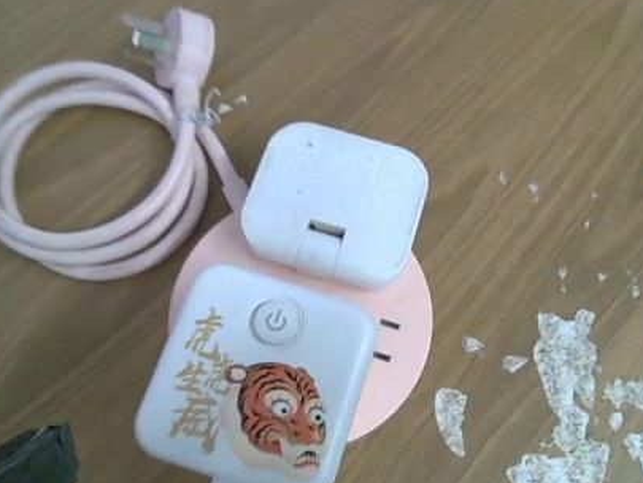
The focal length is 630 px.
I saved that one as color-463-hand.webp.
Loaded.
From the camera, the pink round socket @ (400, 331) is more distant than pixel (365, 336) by 0.06 metres.
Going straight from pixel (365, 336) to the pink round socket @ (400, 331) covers 0.06 metres.
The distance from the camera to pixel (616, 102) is 0.30 metres.
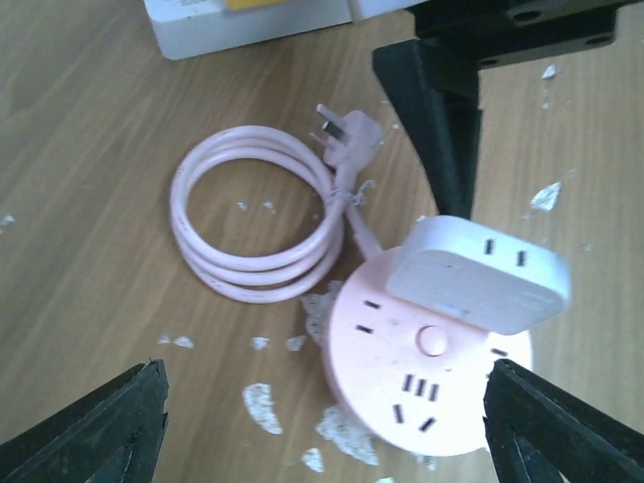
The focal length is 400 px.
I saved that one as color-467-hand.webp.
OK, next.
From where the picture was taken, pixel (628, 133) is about 0.29 metres away.
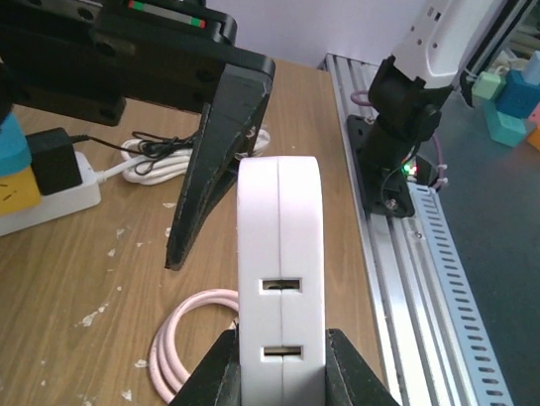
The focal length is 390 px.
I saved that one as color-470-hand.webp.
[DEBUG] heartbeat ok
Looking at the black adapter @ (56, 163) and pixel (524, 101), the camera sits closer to the black adapter @ (56, 163).
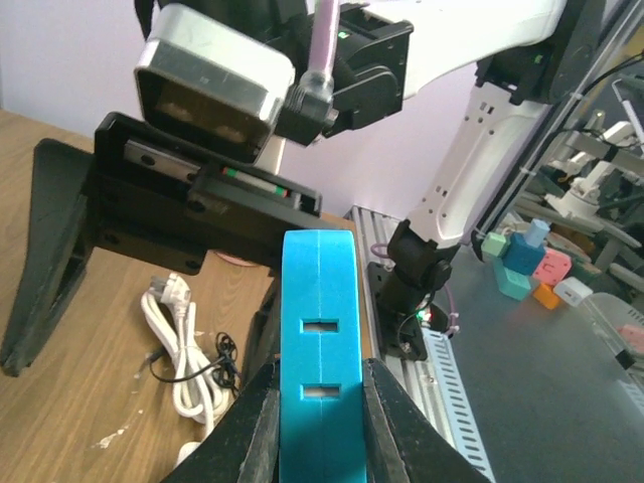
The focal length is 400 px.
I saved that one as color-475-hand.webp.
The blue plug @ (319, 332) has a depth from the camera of 0.08 metres.
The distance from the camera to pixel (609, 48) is 0.68 metres.
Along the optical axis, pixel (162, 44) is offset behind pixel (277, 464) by 0.03 metres.
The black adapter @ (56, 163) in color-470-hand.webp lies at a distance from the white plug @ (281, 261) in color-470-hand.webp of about 0.32 metres.
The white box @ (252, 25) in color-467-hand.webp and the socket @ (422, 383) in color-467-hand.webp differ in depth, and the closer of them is the socket.
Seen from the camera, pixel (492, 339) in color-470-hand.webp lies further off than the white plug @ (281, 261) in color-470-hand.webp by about 0.33 metres.
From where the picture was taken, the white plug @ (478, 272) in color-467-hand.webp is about 0.15 metres away.
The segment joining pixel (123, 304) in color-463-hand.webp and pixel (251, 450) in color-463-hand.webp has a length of 0.13 metres.
